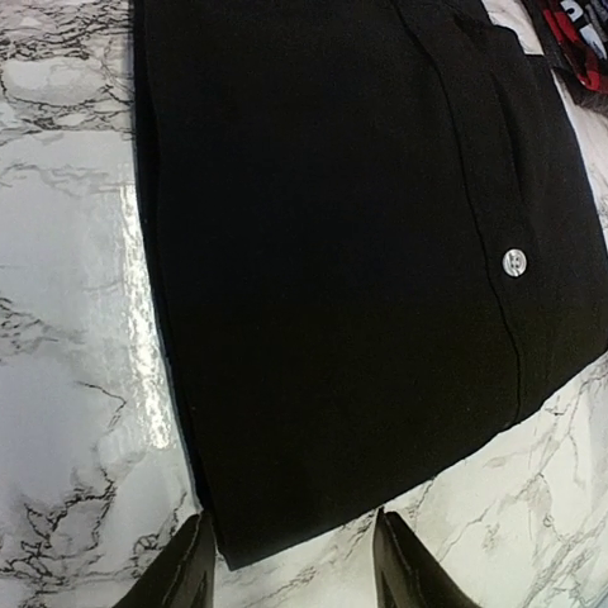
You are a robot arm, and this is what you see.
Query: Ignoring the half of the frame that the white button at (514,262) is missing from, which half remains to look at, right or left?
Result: right
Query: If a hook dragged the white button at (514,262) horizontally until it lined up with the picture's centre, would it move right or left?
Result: left
